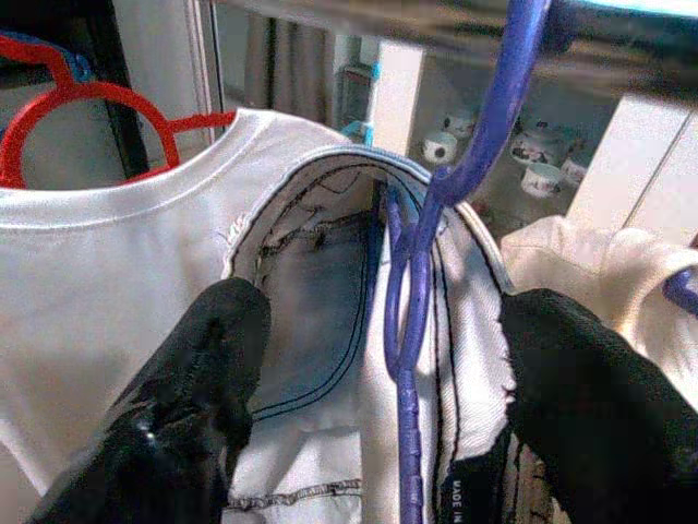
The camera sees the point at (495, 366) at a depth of 10.6 centimeters.
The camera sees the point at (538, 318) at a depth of 9.0 centimeters.
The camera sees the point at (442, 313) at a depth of 12.0 centimeters.
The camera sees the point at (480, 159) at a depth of 7.9 centimeters.
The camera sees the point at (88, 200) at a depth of 22.5 centimeters.
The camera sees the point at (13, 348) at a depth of 21.9 centimeters.
